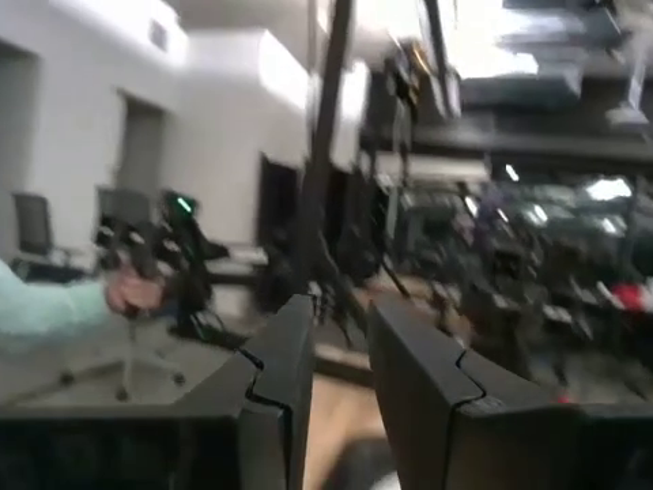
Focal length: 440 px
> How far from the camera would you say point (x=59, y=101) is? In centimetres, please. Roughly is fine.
Around 366 cm.
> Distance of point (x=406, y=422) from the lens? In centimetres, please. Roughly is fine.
That's 8 cm.
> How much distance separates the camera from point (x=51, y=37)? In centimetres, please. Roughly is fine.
Depth: 353 cm.
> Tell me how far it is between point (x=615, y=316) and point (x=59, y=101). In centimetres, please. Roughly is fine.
Best guess: 541 cm.
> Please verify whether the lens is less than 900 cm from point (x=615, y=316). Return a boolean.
true
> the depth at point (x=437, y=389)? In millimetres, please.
67 mm from the camera.
